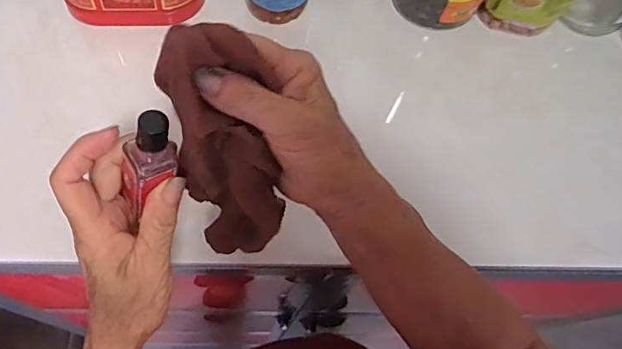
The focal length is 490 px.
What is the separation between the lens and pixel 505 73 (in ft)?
1.793

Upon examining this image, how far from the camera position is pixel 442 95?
1.898ft

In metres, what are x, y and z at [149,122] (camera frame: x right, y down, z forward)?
(-0.086, -0.027, 0.248)

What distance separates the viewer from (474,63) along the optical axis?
547 millimetres

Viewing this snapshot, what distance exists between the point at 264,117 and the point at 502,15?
34.8 cm

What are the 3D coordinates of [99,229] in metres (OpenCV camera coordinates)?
(-0.119, 0.031, 0.263)

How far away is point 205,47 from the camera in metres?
0.244

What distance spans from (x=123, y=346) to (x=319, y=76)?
193 mm

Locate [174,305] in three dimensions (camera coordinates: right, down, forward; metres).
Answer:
(-0.344, 0.324, 1.214)

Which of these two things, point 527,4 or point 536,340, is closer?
point 536,340

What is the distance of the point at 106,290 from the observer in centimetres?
26.5

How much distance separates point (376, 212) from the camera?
293 millimetres

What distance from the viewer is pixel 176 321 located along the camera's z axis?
1.216 m

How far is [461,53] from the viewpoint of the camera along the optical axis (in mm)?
544

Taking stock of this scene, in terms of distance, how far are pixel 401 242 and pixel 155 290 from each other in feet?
0.481

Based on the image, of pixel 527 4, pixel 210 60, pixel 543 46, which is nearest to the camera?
pixel 210 60

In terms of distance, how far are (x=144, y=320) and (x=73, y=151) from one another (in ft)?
0.347

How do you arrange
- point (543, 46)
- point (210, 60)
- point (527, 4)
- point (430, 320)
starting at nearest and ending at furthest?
point (210, 60)
point (430, 320)
point (527, 4)
point (543, 46)

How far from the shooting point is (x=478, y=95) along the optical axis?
0.559 metres

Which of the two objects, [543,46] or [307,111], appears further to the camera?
[543,46]

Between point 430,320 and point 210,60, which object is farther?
point 430,320

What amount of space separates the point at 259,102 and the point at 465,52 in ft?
1.174

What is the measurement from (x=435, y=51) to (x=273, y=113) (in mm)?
350
